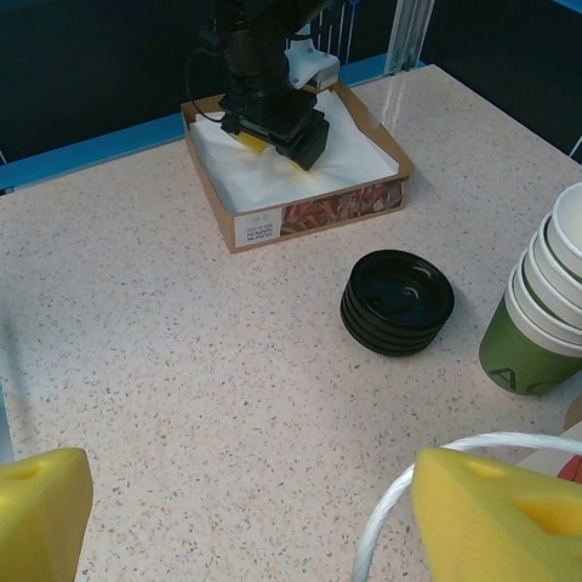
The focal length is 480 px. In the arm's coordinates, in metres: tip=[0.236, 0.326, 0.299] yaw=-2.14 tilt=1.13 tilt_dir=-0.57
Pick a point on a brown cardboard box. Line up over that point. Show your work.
Brown cardboard box: at (315, 217)
Where the gripper would land: below the picture
Offset right in the picture ≈ 0.071 m
Offset up in the picture ≈ 0.352 m
Picture right, in the arm's axes = (cos(yaw), sin(yaw)) = (cos(-2.14), sin(-2.14)) = (-0.539, -0.842)
Picture up, in the arm's axes = (-sin(yaw), cos(yaw)) = (0.842, -0.539)
Move = offset right · picture right + offset up · picture up = 0.071 · (-0.539, -0.842) + 0.352 · (0.842, -0.539) = (0.258, -0.250) m
Target = tip + move = (0.236, 0.326) + (0.258, -0.250) = (0.494, 0.076) m
Distance to move = √(0.258² + (-0.250)²) = 0.359 m
Lined up before the move (within 0.02 m)? 0.359 ≥ 0.02, so no
